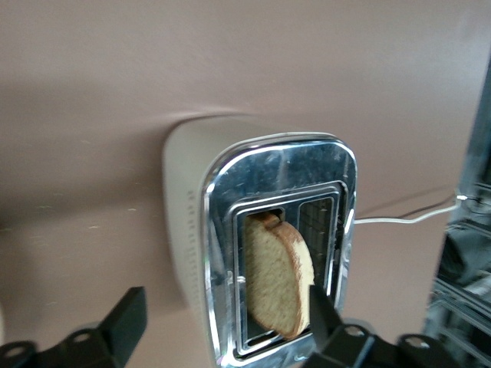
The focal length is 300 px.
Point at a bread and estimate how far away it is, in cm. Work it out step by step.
Location: (278, 280)
Opposite edges: (276, 214), (282, 337)
Size in pixels = √((282 − 276)² + (337 − 214)²) = 123 px
Actual size ≈ 10.5 cm
Depth = focal length × actual size / size in pixels = 300 × 10.5 / 123 = 25.6 cm
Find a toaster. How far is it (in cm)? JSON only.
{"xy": [182, 201], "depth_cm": 27.3}
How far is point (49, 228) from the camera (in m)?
0.34
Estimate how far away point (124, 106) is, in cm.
33.5
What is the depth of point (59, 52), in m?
0.30
